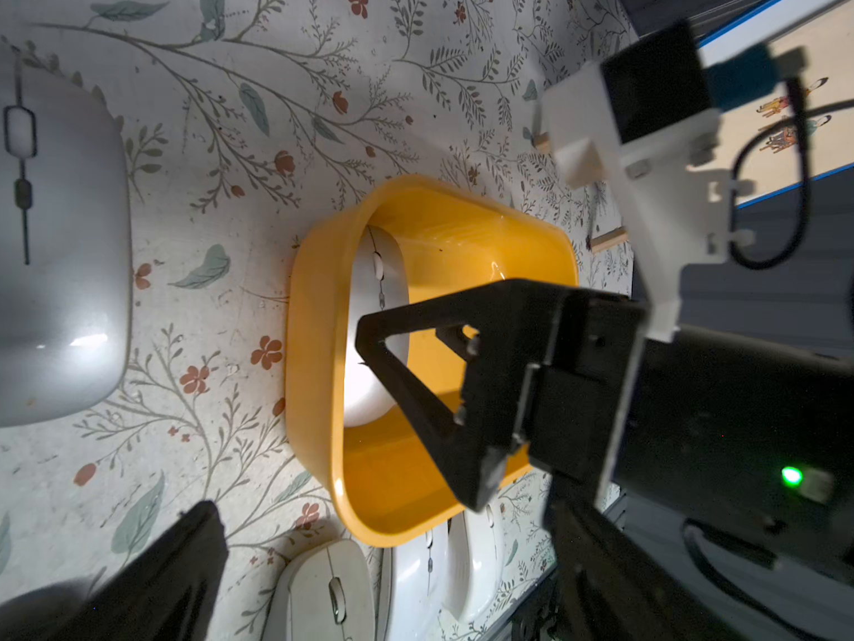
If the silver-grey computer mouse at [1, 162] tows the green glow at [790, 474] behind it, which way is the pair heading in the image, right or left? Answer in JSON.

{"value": "left"}

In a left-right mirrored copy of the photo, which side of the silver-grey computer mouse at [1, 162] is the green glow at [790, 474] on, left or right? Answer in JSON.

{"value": "left"}

